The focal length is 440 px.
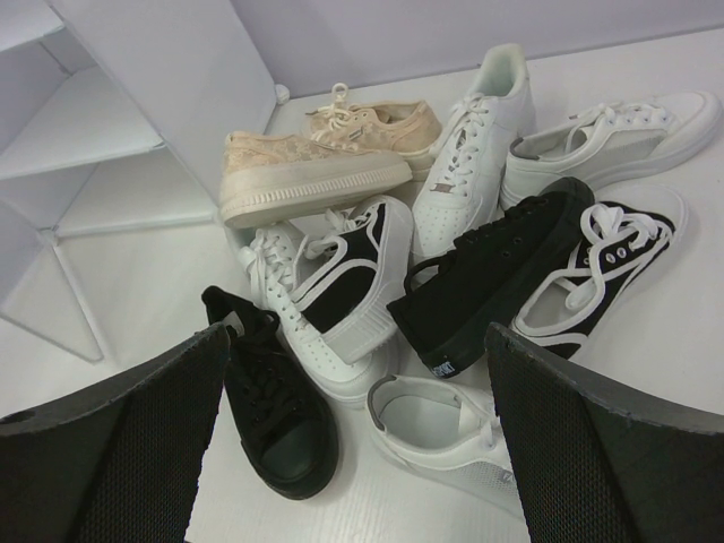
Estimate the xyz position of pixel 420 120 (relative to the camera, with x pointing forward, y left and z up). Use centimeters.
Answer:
(53.7, -7.3, 18.5)

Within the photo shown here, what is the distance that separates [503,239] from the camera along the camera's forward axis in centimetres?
37.1

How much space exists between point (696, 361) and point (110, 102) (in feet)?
2.74

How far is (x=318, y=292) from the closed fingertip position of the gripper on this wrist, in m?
0.20

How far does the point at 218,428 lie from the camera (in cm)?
47.8

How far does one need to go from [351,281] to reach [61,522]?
0.963ft

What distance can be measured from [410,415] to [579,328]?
16.0cm

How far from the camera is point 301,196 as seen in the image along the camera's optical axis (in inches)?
16.99

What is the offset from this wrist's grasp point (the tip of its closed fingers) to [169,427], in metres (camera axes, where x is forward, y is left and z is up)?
(-0.047, 0.043, -0.015)

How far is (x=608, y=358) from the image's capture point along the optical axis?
0.39 m

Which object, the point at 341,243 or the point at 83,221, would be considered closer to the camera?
the point at 341,243

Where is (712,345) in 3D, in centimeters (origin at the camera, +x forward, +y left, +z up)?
(36.6, -29.5, -6.1)

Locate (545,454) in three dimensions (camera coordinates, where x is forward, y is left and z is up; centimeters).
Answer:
(10.0, -4.2, -4.1)

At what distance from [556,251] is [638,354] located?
0.12 m

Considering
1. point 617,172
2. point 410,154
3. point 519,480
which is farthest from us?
point 410,154

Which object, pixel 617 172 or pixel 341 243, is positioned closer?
pixel 341 243

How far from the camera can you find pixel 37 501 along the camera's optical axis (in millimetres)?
62

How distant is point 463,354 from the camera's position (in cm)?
32.4

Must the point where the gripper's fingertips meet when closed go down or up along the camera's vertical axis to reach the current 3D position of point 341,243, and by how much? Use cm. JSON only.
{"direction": "up", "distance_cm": 4.6}

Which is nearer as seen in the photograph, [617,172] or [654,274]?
[654,274]

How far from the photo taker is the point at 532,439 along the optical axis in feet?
0.35

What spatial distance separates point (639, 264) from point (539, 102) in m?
0.33

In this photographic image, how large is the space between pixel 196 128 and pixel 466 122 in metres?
0.37

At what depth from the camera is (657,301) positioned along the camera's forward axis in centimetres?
40.0

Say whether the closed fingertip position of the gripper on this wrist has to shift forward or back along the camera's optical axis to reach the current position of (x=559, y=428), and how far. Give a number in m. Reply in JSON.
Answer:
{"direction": "back", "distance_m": 0.057}

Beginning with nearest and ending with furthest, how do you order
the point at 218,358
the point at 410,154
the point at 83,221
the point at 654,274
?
the point at 218,358
the point at 654,274
the point at 410,154
the point at 83,221

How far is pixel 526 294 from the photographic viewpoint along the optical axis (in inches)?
14.10
